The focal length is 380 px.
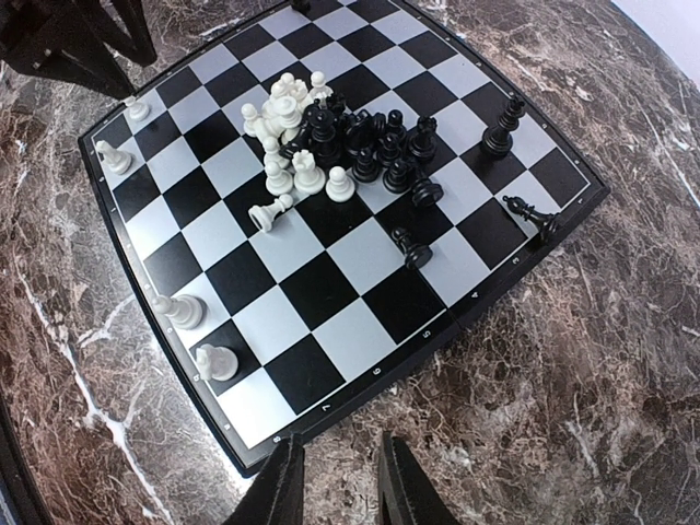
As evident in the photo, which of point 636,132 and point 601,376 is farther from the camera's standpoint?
point 636,132

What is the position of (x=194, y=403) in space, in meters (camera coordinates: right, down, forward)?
(-0.080, 0.077, 0.187)

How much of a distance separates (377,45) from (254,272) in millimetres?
180

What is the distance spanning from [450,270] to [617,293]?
0.402ft

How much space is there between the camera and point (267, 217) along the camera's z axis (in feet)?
0.638

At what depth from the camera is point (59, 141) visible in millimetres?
265

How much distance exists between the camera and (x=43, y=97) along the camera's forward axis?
0.286 metres

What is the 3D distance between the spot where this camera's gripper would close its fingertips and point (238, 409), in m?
0.108

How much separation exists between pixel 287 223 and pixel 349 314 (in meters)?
0.061

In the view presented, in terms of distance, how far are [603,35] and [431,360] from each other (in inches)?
13.45

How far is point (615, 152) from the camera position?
22.1 cm

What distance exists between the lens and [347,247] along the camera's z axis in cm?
20.1

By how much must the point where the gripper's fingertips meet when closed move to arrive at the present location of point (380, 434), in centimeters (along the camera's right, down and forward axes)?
(2.2, 4.2, 9.7)

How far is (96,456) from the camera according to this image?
19.6cm

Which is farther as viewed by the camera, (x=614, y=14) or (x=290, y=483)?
(x=614, y=14)

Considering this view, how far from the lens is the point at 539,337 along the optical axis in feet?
0.643

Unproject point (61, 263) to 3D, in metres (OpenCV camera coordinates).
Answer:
(-0.213, 0.000, 0.233)

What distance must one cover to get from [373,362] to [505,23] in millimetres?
296

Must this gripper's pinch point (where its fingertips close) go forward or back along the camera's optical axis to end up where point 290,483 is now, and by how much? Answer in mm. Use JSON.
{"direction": "back", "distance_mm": 21}

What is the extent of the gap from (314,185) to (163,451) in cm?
18.6

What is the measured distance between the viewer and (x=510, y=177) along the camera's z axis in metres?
0.204

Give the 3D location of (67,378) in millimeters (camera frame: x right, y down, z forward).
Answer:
(-195, 83, 211)

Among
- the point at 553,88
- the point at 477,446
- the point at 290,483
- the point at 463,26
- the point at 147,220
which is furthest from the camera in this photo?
the point at 463,26

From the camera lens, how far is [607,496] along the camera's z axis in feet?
0.542

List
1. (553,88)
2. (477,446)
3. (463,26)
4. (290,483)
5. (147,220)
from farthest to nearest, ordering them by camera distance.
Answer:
(463,26)
(553,88)
(147,220)
(477,446)
(290,483)

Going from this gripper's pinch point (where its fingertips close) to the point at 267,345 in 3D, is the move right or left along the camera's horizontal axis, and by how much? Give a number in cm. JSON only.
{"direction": "left", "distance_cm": 3.8}

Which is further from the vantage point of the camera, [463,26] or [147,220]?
[463,26]
